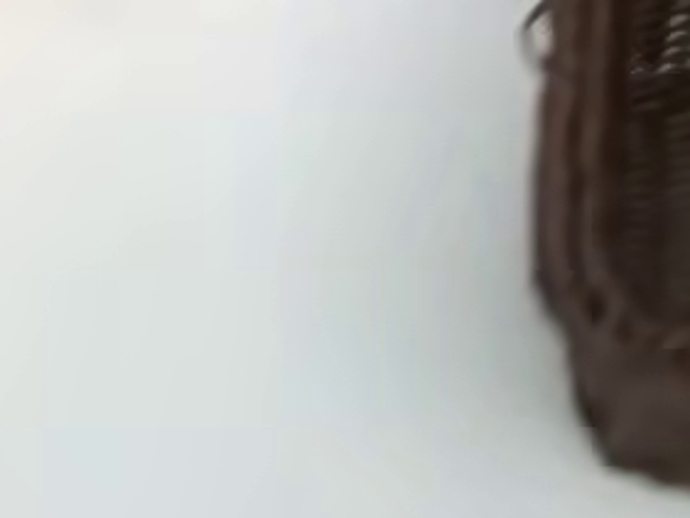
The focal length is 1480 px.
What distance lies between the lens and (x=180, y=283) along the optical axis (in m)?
0.458

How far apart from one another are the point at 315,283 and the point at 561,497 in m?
0.099

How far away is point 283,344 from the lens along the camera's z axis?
0.450 metres

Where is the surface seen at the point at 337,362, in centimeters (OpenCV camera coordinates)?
(-0.2, 3.1, 44.9)

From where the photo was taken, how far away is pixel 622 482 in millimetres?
436

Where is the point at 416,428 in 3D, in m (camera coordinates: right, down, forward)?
(0.021, 0.050, 0.440)

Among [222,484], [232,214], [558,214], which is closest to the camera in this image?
[558,214]

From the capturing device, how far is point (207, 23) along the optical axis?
1.664 ft

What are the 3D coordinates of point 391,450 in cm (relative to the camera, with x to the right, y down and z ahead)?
(1.4, 5.6, 43.5)

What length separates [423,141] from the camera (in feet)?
1.610

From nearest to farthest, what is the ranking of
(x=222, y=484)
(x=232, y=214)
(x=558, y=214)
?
(x=558, y=214) → (x=222, y=484) → (x=232, y=214)

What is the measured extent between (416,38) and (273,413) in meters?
0.147

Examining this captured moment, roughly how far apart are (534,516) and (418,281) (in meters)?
0.083

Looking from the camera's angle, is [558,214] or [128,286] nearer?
[558,214]

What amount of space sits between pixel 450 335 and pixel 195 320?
0.078 metres

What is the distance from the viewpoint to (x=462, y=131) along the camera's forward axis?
0.494 m

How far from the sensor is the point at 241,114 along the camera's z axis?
0.490 m

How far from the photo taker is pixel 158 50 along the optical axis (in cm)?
50.0

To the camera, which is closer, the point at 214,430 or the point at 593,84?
the point at 593,84

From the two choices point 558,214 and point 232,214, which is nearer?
point 558,214

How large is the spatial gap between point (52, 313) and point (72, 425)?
0.038 m

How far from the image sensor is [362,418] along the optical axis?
44.0 cm

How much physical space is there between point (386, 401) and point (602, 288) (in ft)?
0.360
